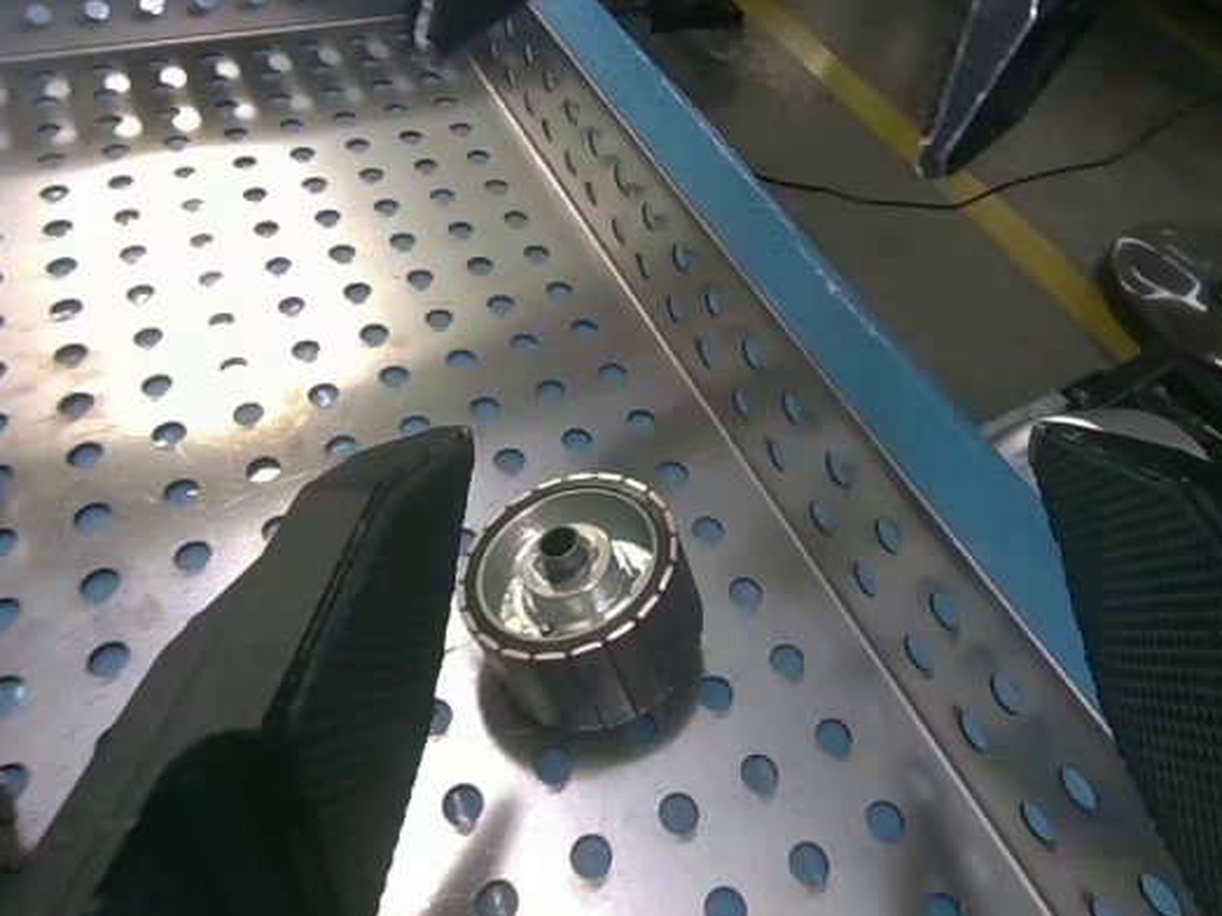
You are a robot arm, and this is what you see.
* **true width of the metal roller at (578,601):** 0.035 m
